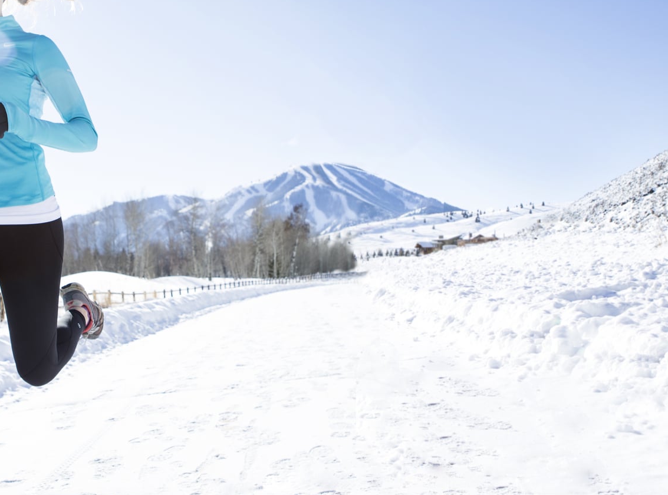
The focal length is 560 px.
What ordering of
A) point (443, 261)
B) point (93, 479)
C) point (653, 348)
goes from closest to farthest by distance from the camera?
point (93, 479), point (653, 348), point (443, 261)

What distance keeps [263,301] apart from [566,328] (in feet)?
61.9

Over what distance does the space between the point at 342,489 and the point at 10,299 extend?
1912mm

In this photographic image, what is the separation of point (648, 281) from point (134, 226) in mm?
53231

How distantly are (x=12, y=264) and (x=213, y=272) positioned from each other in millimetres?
74236

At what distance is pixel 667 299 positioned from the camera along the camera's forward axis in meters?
7.63

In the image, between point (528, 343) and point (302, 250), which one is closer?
point (528, 343)

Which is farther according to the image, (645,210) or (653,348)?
(645,210)

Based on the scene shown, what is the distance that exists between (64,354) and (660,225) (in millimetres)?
32827

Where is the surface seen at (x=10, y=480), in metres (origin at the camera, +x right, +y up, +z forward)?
(-1.92, -1.39, 3.02)

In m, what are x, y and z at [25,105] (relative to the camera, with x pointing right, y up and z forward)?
(-1.29, 0.59, 2.19)

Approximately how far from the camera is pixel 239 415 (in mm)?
4437

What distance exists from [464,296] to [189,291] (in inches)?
1024

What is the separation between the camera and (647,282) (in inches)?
395

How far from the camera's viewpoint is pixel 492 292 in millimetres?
10714

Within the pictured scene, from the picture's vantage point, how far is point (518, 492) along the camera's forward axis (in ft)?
9.48

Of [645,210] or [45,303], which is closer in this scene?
[45,303]

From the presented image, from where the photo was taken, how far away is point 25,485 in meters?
2.95

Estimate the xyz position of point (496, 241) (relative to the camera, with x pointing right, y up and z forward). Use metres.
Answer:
(13.90, 0.41, 51.94)

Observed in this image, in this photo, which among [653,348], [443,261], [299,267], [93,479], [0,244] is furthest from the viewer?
[299,267]

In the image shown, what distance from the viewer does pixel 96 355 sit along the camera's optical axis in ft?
29.8

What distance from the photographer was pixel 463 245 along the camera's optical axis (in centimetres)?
6786

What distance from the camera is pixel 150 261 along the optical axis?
221 feet
